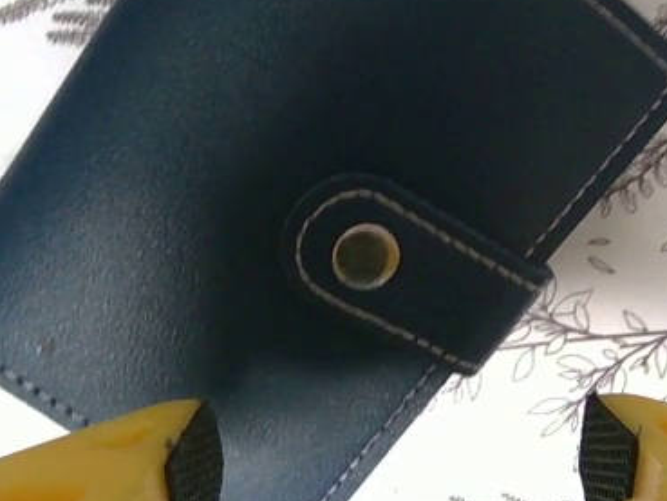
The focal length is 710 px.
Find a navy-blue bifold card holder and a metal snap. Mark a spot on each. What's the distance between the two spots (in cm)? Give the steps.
Navy-blue bifold card holder: at (302, 179), depth ≈ 10.3 cm
Metal snap: at (366, 252), depth ≈ 10.3 cm
Difference across the image ≈ 1.4 cm
Depth difference = 10.3 − 10.3 = 0.0 cm
Total distance = √(difference across the image² + depth difference²) = √(1.4² + 0.0²) = 1.4 cm
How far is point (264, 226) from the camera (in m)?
0.10
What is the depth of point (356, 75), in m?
0.10
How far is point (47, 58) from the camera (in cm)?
11.9
